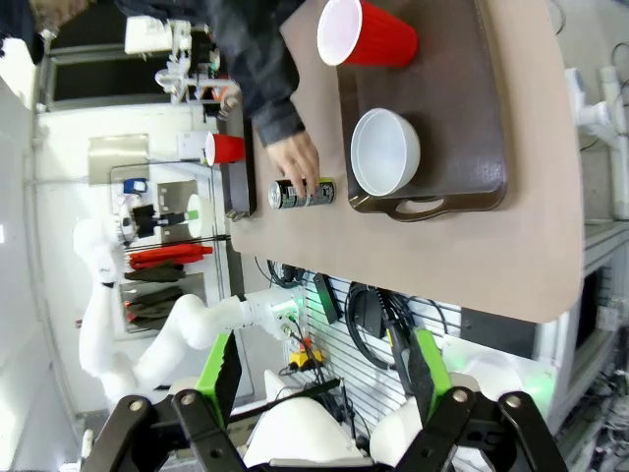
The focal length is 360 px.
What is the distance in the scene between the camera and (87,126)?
361.4 centimetres

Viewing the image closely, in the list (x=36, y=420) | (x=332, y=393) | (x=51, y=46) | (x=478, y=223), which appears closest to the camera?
(x=478, y=223)

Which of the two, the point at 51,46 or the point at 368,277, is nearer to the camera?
the point at 368,277

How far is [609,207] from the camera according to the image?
0.819 m

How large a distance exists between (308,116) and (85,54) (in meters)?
4.671

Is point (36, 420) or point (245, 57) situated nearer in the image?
point (245, 57)

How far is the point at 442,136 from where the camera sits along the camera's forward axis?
16.38 inches

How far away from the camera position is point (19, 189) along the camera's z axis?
3.036 metres

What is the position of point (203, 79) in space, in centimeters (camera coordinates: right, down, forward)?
(-104.8, -149.3, 289.4)

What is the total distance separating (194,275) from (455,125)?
177.02 inches

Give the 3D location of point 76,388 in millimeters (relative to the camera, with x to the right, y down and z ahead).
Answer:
(-3208, 1914, 3663)

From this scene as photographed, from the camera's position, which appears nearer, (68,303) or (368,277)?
(368,277)

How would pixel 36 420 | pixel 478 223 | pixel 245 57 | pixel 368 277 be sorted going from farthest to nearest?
pixel 36 420, pixel 368 277, pixel 245 57, pixel 478 223

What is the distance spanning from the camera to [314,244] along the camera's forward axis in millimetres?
742

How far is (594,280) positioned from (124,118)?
15.430ft

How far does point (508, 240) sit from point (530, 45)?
0.216m

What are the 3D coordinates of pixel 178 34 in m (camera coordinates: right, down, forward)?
(-1.257, -1.861, 2.634)

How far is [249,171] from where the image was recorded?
3.207 feet

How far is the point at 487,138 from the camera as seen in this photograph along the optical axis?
1.184 ft

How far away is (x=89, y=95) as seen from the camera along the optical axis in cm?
359.0

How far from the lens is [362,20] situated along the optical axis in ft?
1.135

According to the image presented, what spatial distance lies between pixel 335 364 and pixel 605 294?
81.8 cm

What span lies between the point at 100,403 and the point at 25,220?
8.341 ft
